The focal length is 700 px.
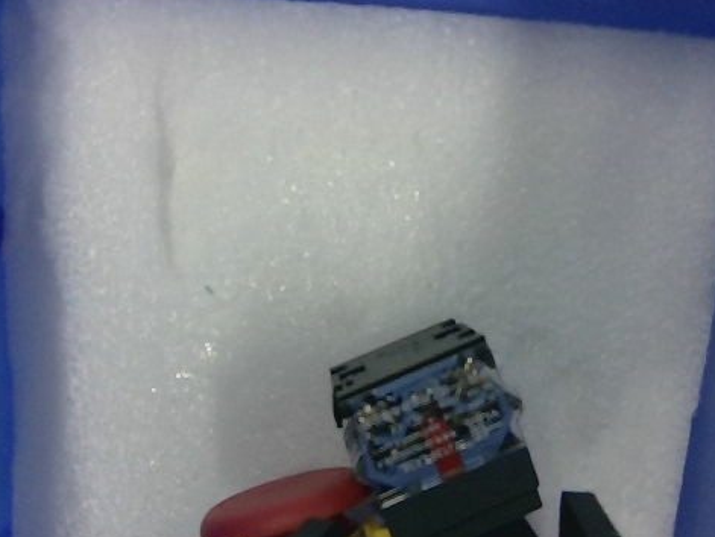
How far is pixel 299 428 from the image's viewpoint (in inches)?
7.67

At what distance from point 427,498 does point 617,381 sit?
70mm

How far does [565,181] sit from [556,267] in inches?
0.91

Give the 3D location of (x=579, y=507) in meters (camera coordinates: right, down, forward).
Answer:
(0.046, 0.049, 0.142)

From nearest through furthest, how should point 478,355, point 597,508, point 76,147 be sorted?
point 597,508 → point 478,355 → point 76,147

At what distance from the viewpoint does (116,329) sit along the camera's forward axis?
194 millimetres

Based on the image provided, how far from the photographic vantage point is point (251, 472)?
197mm

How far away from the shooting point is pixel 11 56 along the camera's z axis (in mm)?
185

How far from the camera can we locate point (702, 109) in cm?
18.0

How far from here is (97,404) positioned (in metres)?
0.196

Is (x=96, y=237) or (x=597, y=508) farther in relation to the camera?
(x=96, y=237)

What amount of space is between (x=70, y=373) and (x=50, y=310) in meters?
0.018

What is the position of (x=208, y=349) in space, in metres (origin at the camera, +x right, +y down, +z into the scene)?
(-0.040, 0.022, 0.193)

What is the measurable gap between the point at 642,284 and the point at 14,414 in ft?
0.576

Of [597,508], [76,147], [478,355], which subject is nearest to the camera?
[597,508]

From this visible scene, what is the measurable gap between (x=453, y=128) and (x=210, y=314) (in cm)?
8.2

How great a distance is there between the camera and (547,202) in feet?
0.607

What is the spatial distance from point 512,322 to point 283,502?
76 mm

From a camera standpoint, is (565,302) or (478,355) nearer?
(478,355)

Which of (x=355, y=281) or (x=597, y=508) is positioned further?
(x=355, y=281)

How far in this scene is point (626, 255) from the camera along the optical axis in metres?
0.186

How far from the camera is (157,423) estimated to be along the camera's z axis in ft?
0.644

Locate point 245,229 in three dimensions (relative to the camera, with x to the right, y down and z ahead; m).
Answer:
(-0.030, -0.010, 0.189)
